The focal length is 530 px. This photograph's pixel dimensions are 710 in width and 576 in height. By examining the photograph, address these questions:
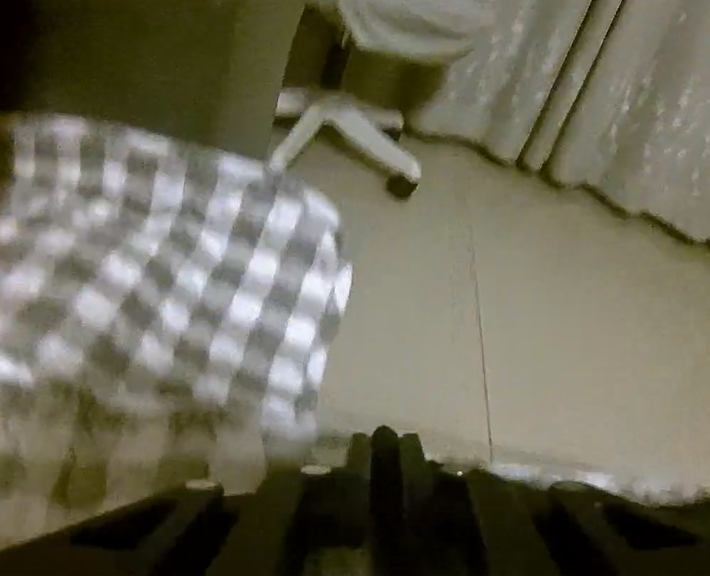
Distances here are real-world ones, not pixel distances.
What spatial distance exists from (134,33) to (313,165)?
0.994 m

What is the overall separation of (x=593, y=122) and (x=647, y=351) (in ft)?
2.450

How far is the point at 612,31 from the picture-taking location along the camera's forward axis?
1.279 m

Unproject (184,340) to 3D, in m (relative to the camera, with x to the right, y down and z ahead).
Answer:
(-0.082, 0.024, 0.246)

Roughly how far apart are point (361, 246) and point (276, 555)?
38.50 inches

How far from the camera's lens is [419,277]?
3.336 ft

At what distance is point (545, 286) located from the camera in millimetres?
1133

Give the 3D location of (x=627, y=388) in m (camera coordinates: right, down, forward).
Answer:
(0.542, 0.194, 0.950)

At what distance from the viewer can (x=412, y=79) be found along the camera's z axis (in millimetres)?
1468

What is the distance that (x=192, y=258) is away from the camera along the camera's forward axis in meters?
0.275

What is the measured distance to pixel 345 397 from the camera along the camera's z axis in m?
0.749

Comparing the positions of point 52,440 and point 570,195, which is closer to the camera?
point 52,440

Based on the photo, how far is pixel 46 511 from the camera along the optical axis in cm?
13.1

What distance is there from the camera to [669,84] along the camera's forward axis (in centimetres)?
133.8

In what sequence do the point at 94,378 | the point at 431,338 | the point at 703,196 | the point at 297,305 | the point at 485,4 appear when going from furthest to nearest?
the point at 703,196, the point at 485,4, the point at 431,338, the point at 297,305, the point at 94,378

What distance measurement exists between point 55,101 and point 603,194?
168.6 centimetres

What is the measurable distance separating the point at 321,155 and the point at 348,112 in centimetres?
13.0

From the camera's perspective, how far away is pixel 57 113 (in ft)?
0.884

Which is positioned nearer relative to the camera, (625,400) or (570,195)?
(625,400)

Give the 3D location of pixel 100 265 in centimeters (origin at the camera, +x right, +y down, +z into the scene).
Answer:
(-11.6, -1.1, 22.4)

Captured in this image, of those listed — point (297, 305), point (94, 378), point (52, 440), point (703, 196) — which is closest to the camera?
point (52, 440)

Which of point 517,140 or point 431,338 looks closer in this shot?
point 431,338

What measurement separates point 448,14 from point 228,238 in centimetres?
84.4
